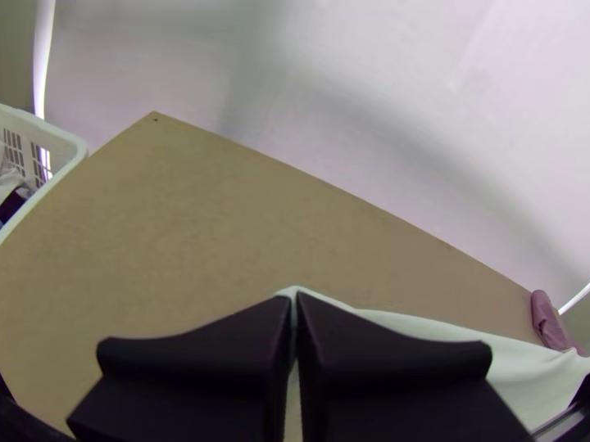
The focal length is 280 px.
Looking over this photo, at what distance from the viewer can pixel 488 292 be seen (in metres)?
0.45

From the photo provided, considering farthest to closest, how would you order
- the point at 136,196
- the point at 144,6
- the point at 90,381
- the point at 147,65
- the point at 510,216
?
the point at 510,216 → the point at 147,65 → the point at 144,6 → the point at 136,196 → the point at 90,381

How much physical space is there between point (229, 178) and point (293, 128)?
6.43 inches

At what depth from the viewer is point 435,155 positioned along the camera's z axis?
45.9cm

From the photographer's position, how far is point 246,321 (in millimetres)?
68

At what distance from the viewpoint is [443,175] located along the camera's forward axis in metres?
0.48

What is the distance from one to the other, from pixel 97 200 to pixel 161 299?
14.7 centimetres

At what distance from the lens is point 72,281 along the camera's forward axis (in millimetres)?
199

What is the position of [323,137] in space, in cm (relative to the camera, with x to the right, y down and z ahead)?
(4.9, -14.5, 47.6)

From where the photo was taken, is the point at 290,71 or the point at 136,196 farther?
the point at 290,71

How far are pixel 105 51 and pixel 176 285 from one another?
0.50 m

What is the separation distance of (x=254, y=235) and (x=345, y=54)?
1.006 ft

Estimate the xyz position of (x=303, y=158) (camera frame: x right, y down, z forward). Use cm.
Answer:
(1.6, -11.4, 50.6)

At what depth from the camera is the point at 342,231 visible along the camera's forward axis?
39.9 centimetres

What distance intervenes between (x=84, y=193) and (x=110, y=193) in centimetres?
3.4

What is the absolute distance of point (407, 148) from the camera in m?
0.46

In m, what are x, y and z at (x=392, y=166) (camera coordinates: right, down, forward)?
(0.178, -0.100, 0.488)

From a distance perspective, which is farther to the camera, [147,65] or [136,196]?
[147,65]

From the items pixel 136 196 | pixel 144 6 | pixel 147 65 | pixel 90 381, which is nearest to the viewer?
pixel 90 381

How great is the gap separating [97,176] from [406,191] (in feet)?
1.69

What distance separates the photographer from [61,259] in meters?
0.20

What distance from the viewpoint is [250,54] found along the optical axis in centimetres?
39.7

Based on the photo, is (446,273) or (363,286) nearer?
(363,286)
